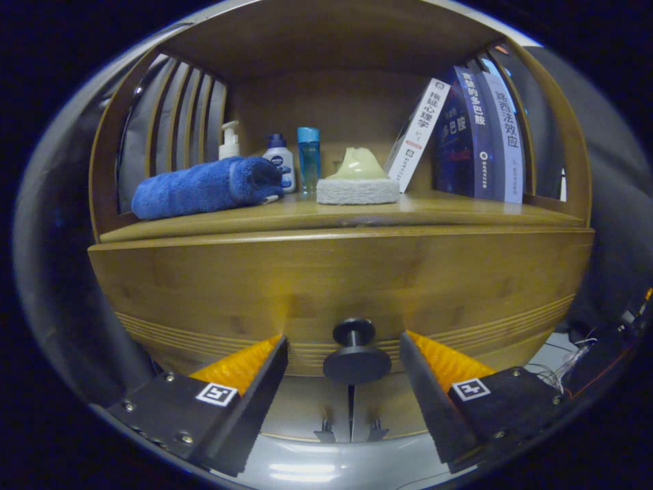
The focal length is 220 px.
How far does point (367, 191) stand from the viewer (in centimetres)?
16.6

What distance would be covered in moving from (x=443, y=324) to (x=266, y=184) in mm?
242

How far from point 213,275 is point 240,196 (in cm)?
10.5

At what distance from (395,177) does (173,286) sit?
308mm

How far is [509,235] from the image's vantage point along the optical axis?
0.360 ft

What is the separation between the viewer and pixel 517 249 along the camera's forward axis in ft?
0.37

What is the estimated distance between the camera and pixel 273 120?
425 mm

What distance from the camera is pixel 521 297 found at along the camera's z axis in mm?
124

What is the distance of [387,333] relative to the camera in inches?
5.24

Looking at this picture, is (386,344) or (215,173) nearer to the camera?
(386,344)

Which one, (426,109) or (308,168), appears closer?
(426,109)

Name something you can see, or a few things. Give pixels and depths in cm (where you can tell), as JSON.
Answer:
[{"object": "counter", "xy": [448, 211]}, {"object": "drawer", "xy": [339, 286], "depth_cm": 12.4}, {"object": "dark round knob", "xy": [355, 354]}]

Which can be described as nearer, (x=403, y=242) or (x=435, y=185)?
(x=403, y=242)

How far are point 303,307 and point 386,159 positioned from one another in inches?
16.58

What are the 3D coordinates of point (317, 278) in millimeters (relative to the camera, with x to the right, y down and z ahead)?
(-5, 21, 123)

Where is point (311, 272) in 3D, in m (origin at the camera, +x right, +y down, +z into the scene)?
(-0.009, 0.017, 0.122)

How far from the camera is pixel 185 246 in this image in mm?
121

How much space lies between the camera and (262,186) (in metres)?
0.23
